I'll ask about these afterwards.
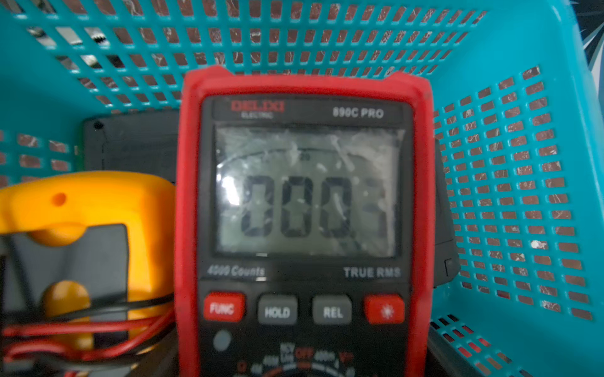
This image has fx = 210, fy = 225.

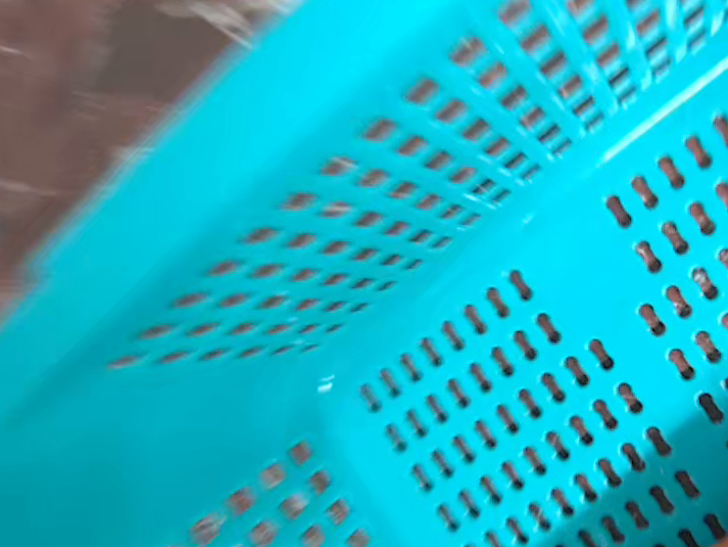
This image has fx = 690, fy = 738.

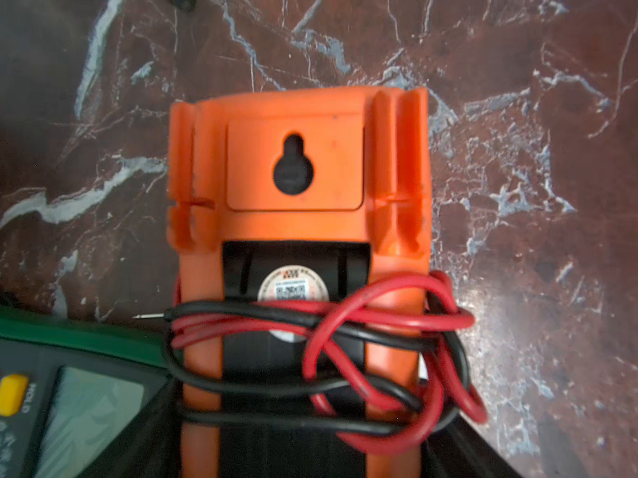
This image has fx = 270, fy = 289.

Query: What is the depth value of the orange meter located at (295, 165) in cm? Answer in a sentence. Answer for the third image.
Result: Looking through the camera, the orange meter located at (295, 165) is about 6.7 cm away.
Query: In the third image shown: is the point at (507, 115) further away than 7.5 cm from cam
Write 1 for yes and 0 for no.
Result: 1
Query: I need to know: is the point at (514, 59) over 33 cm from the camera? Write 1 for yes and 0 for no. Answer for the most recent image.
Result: 0
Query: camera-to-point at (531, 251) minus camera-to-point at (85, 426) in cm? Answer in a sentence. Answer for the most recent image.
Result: Along the optical axis, the point at (531, 251) lies beyond the point at (85, 426) by 3.1 cm.
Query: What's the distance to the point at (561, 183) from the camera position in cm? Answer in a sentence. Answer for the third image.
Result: The distance from the camera to the point at (561, 183) is 12.9 cm.
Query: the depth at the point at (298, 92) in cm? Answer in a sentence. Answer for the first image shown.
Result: In camera coordinates, the point at (298, 92) has a depth of 6.4 cm.
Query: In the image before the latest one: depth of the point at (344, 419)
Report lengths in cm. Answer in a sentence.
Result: From where the picture was taken, the point at (344, 419) is about 23.1 cm away.
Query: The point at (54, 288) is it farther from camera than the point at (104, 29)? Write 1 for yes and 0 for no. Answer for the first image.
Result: 0
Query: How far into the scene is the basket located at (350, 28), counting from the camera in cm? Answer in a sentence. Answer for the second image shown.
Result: The picture puts the basket located at (350, 28) at a depth of 11.1 cm.
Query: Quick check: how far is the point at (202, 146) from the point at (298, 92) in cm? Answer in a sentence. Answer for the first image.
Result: Going straight from the point at (202, 146) to the point at (298, 92) covers 3.2 cm.
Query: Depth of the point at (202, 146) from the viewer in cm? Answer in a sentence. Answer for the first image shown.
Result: The estimated depth of the point at (202, 146) from the camera is 6.3 cm.
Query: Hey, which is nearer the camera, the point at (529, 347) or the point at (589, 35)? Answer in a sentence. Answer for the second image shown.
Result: From the camera's viewpoint, the closer of the point at (529, 347) and the point at (589, 35) is the point at (589, 35).
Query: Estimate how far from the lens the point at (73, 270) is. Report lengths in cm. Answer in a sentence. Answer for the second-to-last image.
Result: From where the picture was taken, the point at (73, 270) is about 13.7 cm away.
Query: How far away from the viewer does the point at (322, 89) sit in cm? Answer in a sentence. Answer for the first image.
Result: From the lens, the point at (322, 89) is about 6.3 cm away.
